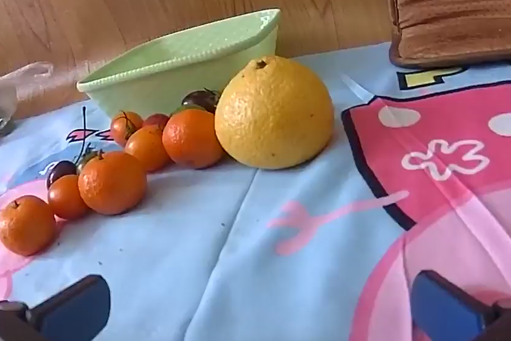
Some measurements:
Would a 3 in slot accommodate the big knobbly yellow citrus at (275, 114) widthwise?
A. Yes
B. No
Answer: A
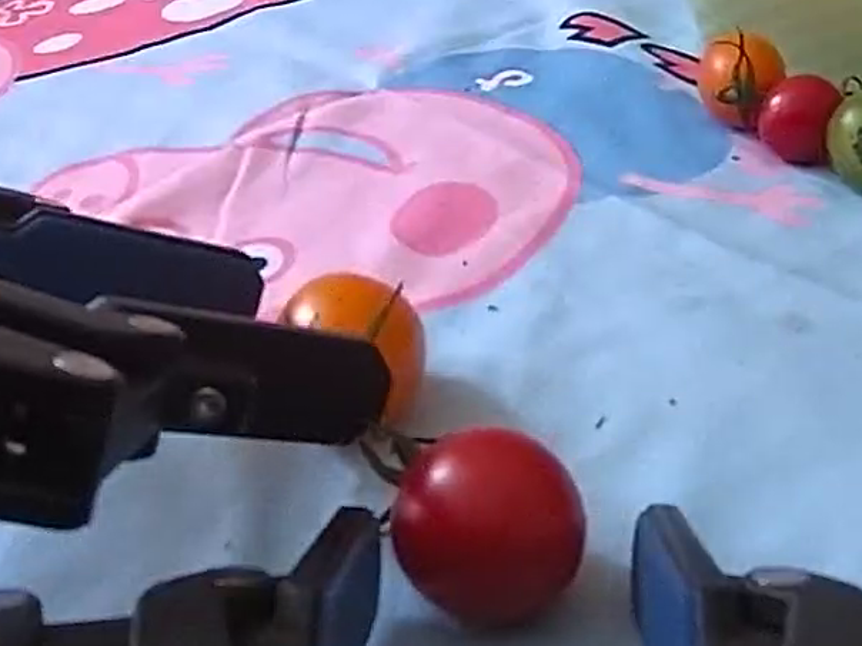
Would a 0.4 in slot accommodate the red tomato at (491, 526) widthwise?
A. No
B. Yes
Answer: A
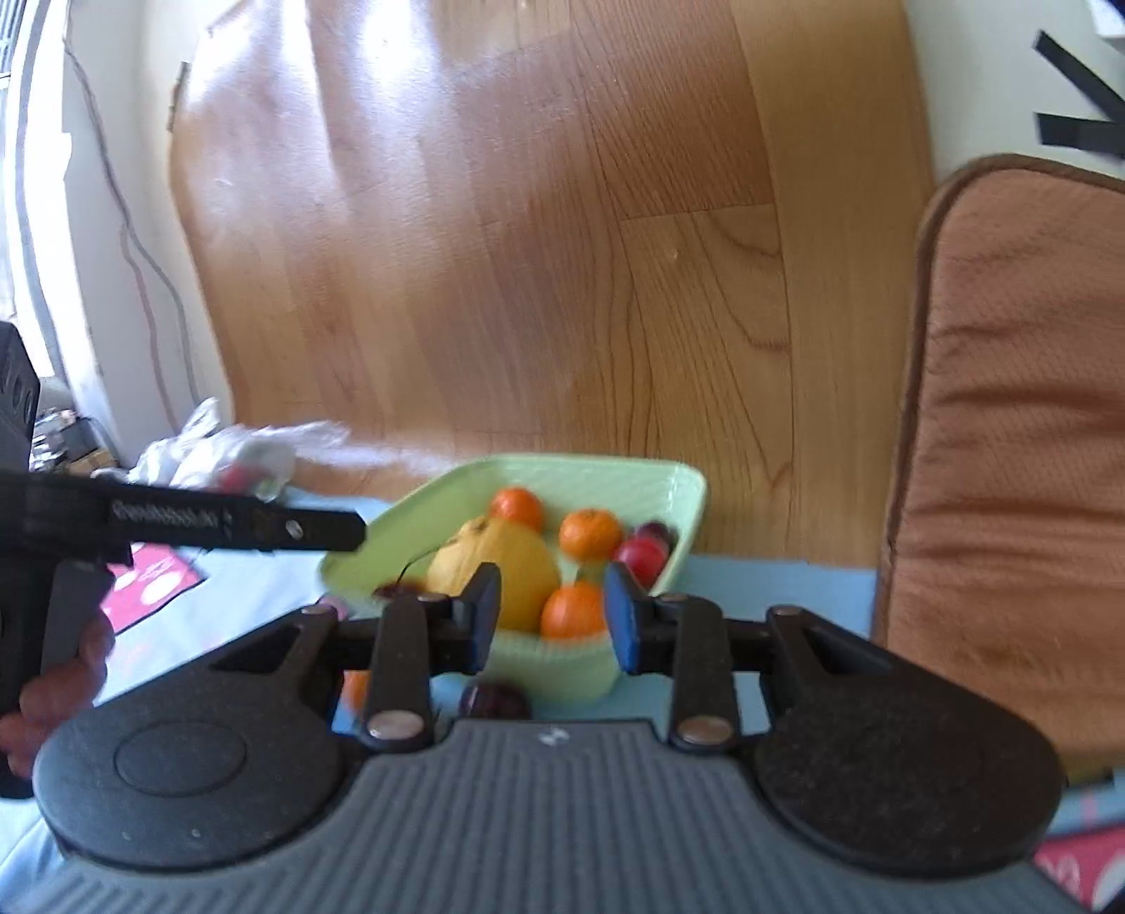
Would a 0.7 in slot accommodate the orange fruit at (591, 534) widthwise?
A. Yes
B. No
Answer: B
